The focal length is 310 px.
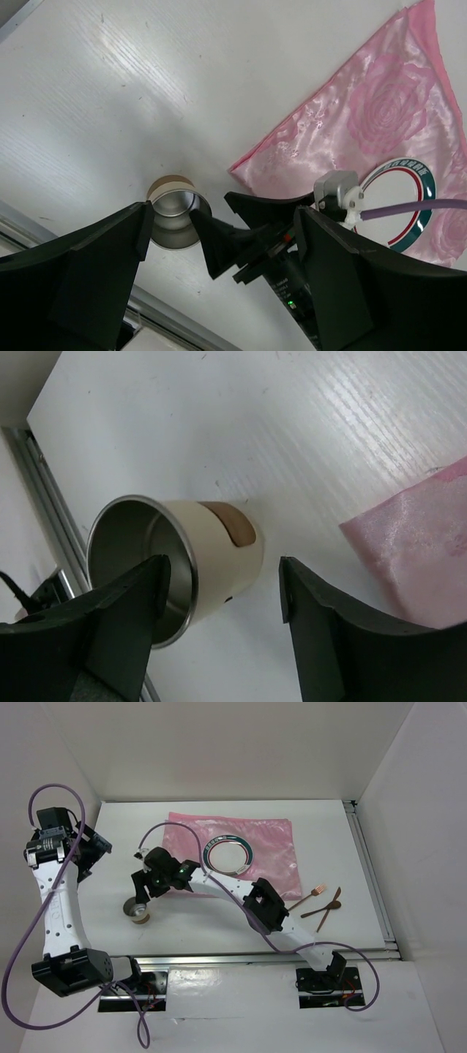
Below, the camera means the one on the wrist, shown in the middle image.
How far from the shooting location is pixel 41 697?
0.062 m

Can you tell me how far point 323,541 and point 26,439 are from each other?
1.187 ft

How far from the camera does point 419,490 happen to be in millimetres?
146

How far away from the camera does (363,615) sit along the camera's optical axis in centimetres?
8.0

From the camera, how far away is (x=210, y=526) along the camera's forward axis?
161 mm

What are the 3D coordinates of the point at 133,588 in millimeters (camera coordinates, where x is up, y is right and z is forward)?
(-21, -34, 108)

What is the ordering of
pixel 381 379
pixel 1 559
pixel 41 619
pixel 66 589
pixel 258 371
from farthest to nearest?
pixel 1 559 → pixel 66 589 → pixel 258 371 → pixel 381 379 → pixel 41 619

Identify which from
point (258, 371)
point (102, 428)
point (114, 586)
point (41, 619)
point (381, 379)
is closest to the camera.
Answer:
point (41, 619)

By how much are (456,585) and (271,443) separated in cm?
12.6

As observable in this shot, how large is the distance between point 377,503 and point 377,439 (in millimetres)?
34

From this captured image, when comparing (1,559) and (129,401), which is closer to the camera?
(129,401)

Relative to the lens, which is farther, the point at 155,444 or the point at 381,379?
the point at 155,444

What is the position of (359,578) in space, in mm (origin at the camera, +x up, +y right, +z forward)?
(-30, 72, 178)

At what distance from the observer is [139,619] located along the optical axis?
0.378ft

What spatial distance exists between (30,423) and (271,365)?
29.3 centimetres

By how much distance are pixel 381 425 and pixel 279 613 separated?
129 mm

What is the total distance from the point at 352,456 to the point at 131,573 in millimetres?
133

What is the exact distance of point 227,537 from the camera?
0.169 metres

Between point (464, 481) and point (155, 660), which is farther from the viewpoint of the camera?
point (155, 660)

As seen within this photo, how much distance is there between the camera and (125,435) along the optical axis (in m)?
0.269

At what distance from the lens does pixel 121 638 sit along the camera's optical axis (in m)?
0.098

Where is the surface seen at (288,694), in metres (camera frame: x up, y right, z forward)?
(-0.112, 0.037, 0.208)

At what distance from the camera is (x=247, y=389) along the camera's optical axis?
0.672 ft
